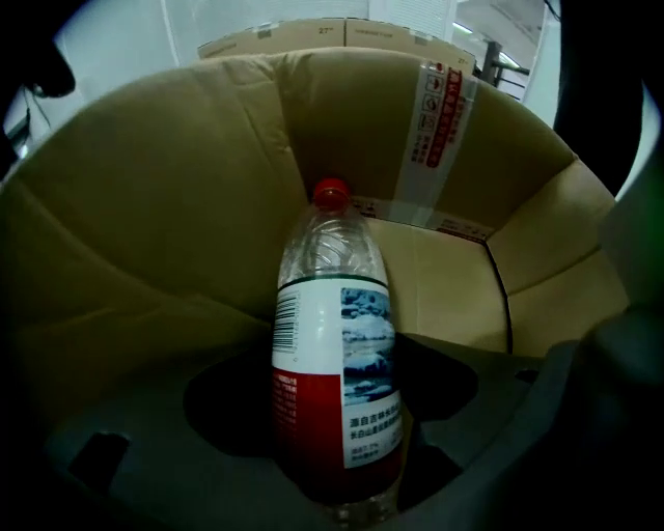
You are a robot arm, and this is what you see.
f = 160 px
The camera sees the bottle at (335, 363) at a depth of 6.8 cm.
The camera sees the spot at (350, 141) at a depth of 10.6 cm.
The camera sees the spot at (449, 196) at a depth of 12.2 cm.
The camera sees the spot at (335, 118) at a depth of 9.2 cm.
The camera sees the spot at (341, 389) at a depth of 6.3 cm.
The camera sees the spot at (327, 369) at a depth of 6.7 cm.
